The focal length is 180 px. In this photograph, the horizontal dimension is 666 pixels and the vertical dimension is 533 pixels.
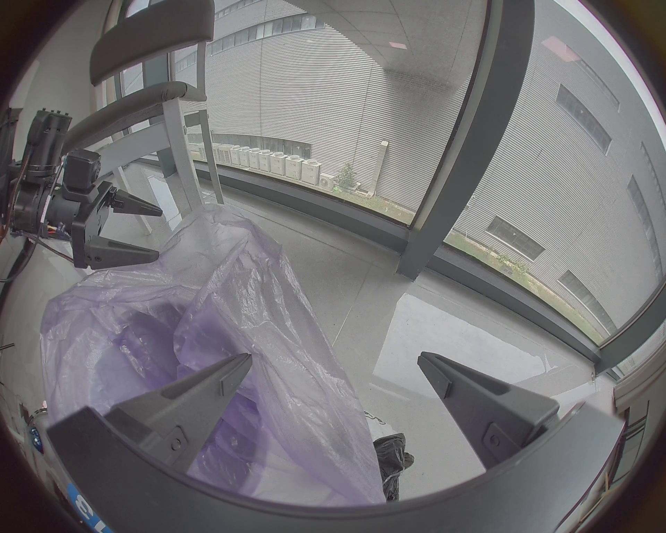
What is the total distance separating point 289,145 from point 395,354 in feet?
2.41

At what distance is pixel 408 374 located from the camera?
0.34 metres

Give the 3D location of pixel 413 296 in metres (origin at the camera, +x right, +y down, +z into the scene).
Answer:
(0.223, 0.082, 0.470)

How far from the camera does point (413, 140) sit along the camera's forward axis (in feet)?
1.31

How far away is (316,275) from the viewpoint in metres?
0.48

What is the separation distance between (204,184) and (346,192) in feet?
2.39

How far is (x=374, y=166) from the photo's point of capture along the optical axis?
50.4cm

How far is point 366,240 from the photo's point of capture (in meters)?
0.59

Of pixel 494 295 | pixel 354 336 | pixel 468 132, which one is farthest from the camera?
pixel 494 295

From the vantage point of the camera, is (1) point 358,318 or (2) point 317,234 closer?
(1) point 358,318

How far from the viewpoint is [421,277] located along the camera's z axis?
51.8 cm

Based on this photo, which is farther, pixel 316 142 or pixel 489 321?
pixel 316 142

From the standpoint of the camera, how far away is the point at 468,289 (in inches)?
19.81

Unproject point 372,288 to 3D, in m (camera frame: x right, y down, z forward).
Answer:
(0.106, 0.059, 0.474)

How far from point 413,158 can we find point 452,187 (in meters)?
0.19

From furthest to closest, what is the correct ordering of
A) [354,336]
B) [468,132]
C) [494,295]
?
1. [494,295]
2. [354,336]
3. [468,132]

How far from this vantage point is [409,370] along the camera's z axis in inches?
13.74

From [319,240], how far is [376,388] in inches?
17.18

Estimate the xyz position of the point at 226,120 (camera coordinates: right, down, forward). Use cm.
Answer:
(-47.1, -64.4, 57.8)

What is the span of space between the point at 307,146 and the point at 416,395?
0.78 meters

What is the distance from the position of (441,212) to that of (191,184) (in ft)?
1.59

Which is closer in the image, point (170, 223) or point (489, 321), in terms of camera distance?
point (489, 321)

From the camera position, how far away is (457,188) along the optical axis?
0.980 feet
